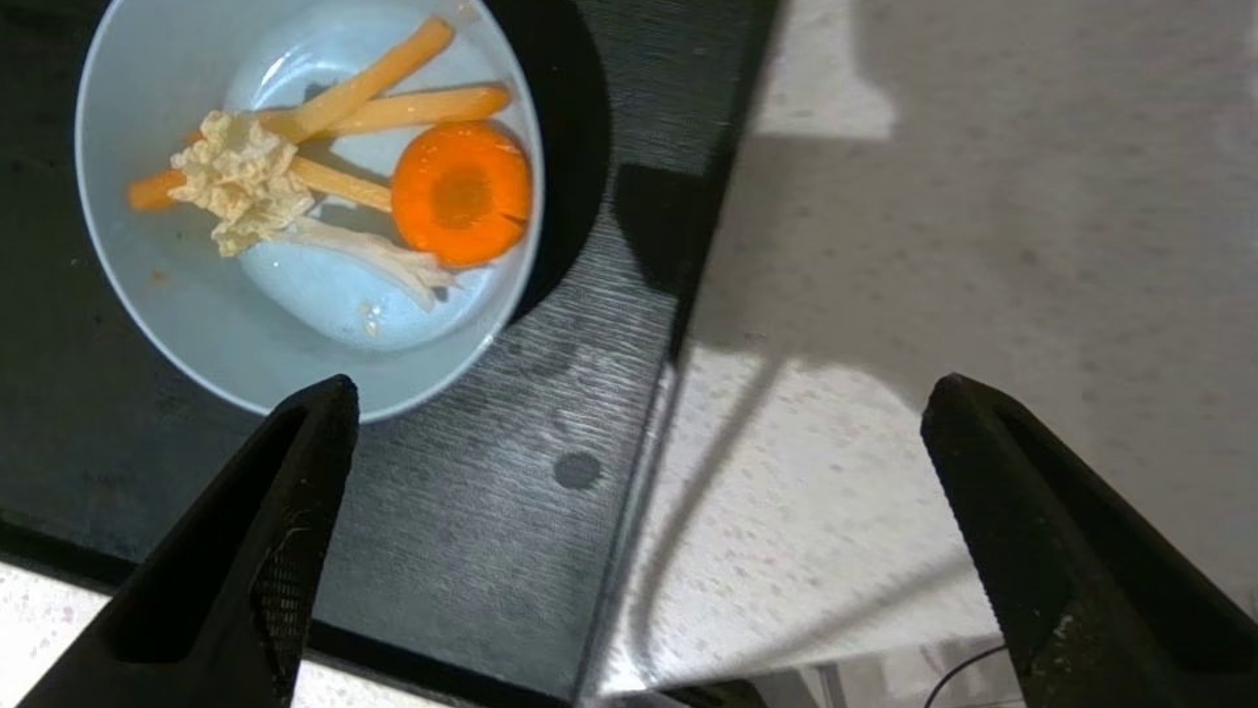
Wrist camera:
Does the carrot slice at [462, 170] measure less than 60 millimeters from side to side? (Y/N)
Y

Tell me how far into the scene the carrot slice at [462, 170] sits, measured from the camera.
218 millimeters

